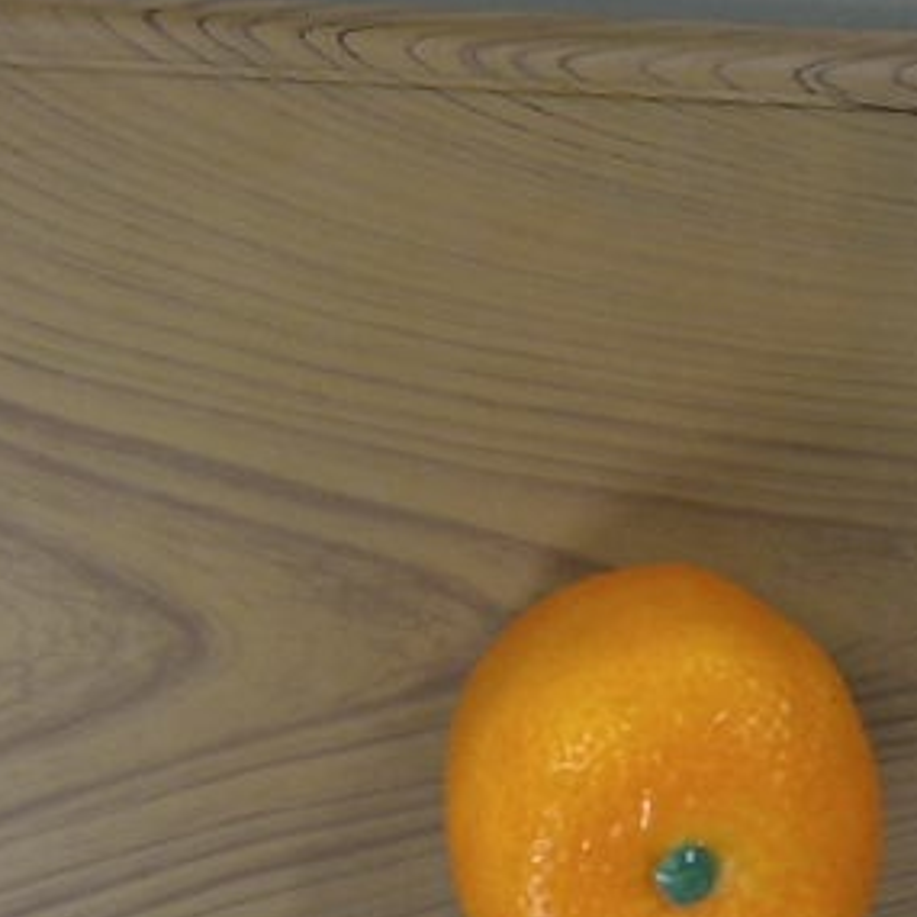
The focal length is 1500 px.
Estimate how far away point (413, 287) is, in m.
0.27
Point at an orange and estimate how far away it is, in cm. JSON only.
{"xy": [667, 812], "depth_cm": 22.5}
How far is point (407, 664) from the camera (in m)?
0.28
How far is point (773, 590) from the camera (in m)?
0.28
